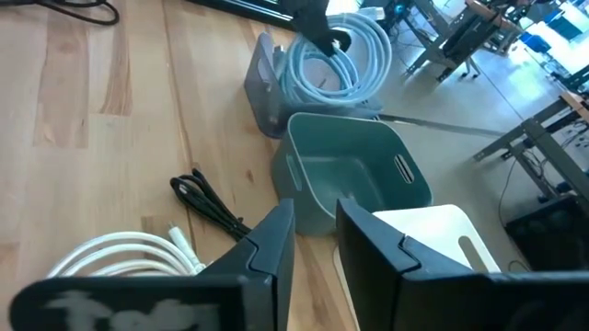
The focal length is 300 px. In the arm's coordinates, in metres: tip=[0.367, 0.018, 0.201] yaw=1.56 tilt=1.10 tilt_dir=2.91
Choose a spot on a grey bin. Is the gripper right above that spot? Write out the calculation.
Grey bin: pixel (267, 87)
Going straight down, the gripper lands at: (203, 329)
Offset right in the picture ≈ 0.021 m
Offset up in the picture ≈ 0.292 m
Picture right, in the arm's axes = (cos(yaw), sin(yaw)) = (cos(1.56), sin(1.56)) = (0.011, 1.000)
Picture up, in the arm's axes = (-sin(yaw), cos(yaw)) = (-1.000, 0.011)
Move = offset right × picture right + offset up × picture up = 0.021 × (0.011, 1.000) + 0.292 × (-1.000, 0.011) = (-0.292, 0.024) m
Target = tip + move = (0.367, 0.018) + (-0.292, 0.024) = (0.075, 0.042) m
Distance to move = √((-0.292)² + 0.024²) = 0.293 m
Lined up (within 0.02 m)? 0.293 ≥ 0.02, so no
